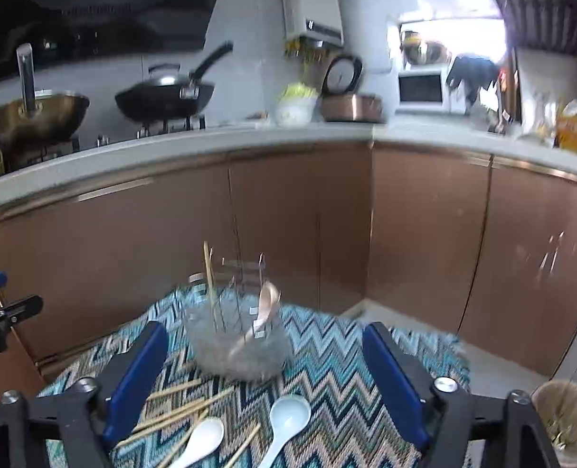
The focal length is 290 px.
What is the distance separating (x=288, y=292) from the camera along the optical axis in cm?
89.8

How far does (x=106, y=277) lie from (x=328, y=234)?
0.685 metres

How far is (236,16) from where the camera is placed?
1106mm

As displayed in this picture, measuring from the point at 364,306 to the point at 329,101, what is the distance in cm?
102.2

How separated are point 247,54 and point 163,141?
96.5cm

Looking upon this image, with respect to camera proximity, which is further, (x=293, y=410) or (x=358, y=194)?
(x=358, y=194)

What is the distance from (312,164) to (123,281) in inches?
23.46

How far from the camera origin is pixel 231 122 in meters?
1.240

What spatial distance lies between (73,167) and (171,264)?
0.994ft

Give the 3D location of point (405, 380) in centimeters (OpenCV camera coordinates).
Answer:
(3.7, 4.4, 7.6)

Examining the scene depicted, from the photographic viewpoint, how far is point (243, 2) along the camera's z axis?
1101 millimetres

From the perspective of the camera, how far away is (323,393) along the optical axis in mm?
356

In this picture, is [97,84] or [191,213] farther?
[97,84]

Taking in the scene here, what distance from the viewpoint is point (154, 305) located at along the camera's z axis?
1.864ft

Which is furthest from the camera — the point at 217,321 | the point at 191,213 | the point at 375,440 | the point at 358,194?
the point at 358,194

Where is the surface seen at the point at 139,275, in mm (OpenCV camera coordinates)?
(-315, 86, 559)

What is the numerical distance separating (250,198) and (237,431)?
1.758 ft

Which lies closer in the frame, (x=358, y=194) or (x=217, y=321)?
(x=217, y=321)

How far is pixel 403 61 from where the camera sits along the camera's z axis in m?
1.289

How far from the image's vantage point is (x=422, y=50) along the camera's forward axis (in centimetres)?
115.5

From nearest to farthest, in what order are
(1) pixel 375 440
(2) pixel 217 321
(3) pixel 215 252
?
(1) pixel 375 440 < (2) pixel 217 321 < (3) pixel 215 252

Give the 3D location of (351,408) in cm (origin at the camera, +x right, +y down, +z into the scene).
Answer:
(8.6, 22.6, 32.7)

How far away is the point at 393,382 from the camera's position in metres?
0.082
